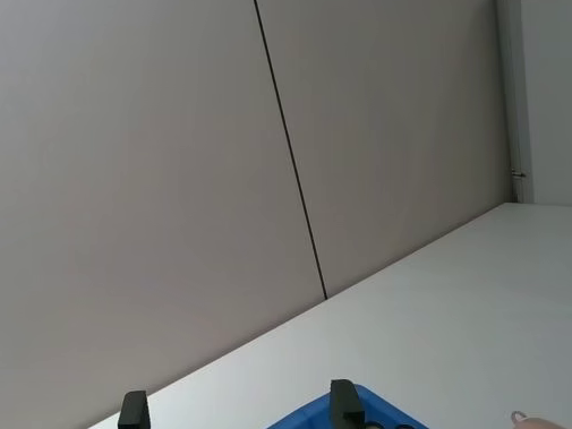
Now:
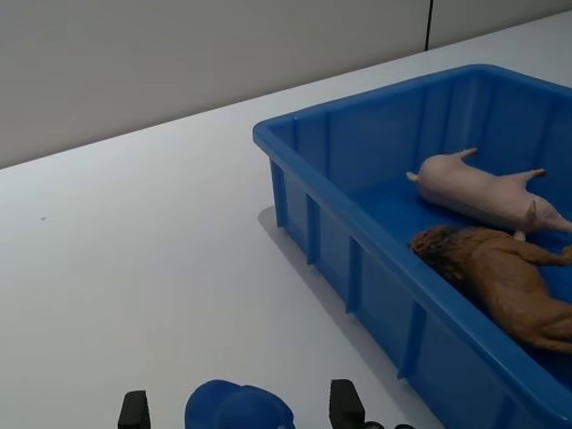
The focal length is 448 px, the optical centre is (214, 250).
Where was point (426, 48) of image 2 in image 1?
[325, 296]
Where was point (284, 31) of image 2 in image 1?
[198, 317]
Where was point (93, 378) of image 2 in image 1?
out of view
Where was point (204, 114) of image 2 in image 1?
hidden
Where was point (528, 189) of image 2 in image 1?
out of view
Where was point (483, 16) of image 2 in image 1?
[364, 260]
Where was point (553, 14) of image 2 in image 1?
[419, 243]
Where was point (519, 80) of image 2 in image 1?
[383, 407]
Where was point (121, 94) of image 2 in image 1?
[55, 411]
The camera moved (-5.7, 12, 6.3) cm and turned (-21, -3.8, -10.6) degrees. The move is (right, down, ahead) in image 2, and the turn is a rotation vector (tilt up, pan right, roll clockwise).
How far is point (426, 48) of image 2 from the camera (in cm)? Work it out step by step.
Match in image 1: (325, 296)
Lens distortion: small
Without the rotation = (325, 296) rotated by (21, 3.8, 10.6) degrees = (365, 153)
Shift in y = 153 - 48 = 105 px
Pixels from centre = 153 - 250 = -97 px
Depth = (focal length * move down - pixels from centre * move ahead) / shift = (448 * 12 - (-97) * 6.3) / 105 = (5376 - (-611.1)) / 105 = 5987.1 / 105 = 57.0 cm
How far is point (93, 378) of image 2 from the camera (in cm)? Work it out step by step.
Match in image 1: out of view, so can't triangulate
Depth ≈ 23.9 cm
